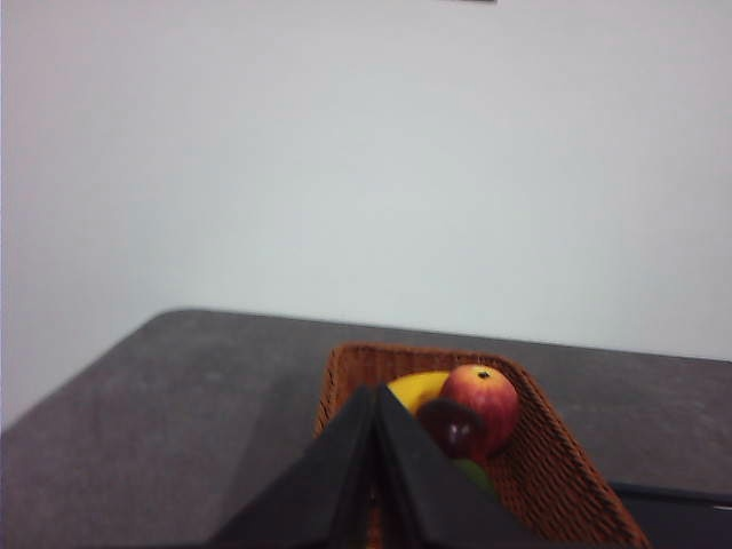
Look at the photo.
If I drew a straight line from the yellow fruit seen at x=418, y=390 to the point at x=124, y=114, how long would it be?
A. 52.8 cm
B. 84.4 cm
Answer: A. 52.8 cm
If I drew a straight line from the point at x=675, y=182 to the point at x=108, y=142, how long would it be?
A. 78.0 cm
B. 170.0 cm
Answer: A. 78.0 cm
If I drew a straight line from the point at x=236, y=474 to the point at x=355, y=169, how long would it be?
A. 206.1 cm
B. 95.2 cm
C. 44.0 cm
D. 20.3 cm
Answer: C. 44.0 cm
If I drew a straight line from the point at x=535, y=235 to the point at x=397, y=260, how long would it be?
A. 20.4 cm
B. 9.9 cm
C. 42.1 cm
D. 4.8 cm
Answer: A. 20.4 cm
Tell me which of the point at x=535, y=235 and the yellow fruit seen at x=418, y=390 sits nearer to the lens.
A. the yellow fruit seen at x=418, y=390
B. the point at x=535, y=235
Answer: A. the yellow fruit seen at x=418, y=390
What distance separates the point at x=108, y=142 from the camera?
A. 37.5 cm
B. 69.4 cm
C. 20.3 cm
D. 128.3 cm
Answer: B. 69.4 cm
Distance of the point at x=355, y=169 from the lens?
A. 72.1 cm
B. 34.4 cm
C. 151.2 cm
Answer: A. 72.1 cm
